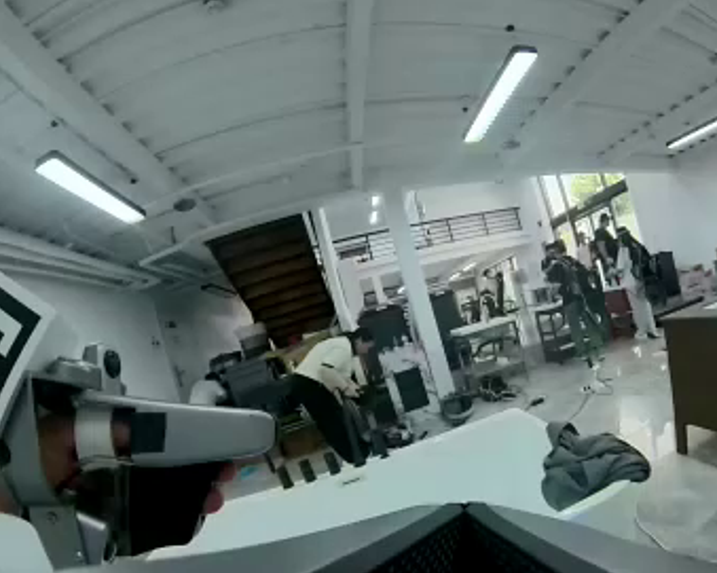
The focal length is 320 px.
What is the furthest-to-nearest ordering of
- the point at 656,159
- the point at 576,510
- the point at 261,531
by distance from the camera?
1. the point at 656,159
2. the point at 261,531
3. the point at 576,510

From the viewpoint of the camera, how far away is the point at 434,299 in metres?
3.696

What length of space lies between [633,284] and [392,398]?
3.178 m

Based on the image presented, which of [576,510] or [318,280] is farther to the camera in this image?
[318,280]

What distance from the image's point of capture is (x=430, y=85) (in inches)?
95.03

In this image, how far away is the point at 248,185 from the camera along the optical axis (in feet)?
11.321

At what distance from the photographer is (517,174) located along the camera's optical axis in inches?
144.99

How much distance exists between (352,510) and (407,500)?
0.208 metres

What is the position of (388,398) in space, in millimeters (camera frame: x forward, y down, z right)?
(3117, 1116, 259)

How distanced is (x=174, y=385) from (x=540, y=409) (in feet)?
15.824

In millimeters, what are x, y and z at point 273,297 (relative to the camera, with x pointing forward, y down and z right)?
(4967, 139, -1247)

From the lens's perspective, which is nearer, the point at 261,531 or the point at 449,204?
the point at 261,531

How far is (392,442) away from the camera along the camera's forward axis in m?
2.433

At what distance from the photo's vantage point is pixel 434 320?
11.193 feet

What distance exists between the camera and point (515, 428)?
0.967 meters

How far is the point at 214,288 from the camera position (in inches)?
214.27

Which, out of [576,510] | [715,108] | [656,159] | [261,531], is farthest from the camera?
[656,159]

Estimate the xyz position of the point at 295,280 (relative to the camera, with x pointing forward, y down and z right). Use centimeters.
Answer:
(481.6, -9.7, -90.2)

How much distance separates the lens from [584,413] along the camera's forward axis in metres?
1.772

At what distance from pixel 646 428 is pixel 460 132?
10.281 ft

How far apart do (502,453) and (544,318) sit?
312.5cm

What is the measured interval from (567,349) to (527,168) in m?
2.412

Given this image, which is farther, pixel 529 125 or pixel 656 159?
pixel 656 159
